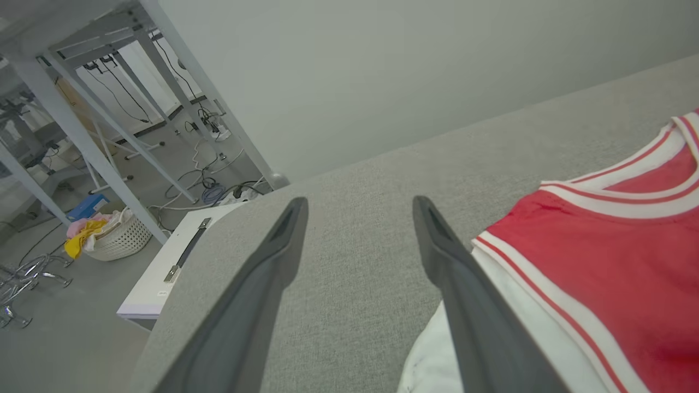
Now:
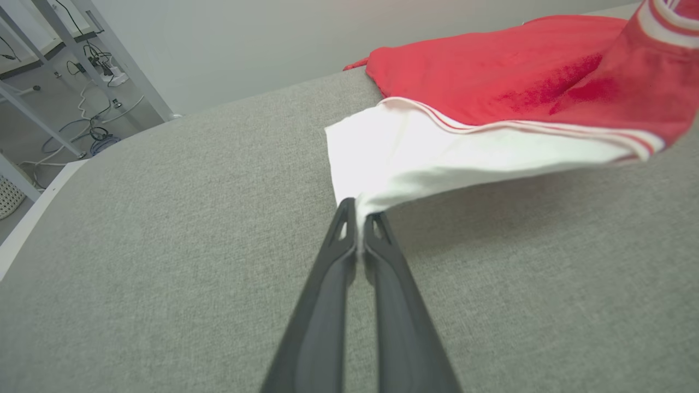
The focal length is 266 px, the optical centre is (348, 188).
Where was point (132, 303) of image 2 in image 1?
[266, 370]
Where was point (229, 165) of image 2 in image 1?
[335, 243]
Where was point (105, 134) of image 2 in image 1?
[213, 183]
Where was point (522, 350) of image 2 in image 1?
out of view
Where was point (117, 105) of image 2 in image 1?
[222, 157]
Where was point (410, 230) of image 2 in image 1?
hidden
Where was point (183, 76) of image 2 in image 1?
[282, 143]
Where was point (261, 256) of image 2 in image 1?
[373, 340]
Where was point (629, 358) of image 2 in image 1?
out of view
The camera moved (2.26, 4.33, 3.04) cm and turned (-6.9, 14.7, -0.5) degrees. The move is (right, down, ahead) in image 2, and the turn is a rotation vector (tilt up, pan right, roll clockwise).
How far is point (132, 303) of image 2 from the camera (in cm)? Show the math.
Match in image 1: (266, 370)
Lens distortion: too large to triangulate
Depth by eye ≈ 16.7 cm
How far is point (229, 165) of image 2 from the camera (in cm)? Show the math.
Match in image 1: (335, 243)
Lens distortion: small
With the camera's turn undone = (335, 243) rotated by (6.9, -14.7, 0.5) degrees = (265, 211)
Shift in y = 211 - 165 = 46 px
Pixels from centre = 211 - 188 = 23 px
Depth = (focal length · move down - pixels from centre · move ahead) / shift = (266 · 4.33 - 23 · 3.04) / 46 = (1151.78 - 69.92) / 46 = 1081.86 / 46 = 23.5 cm
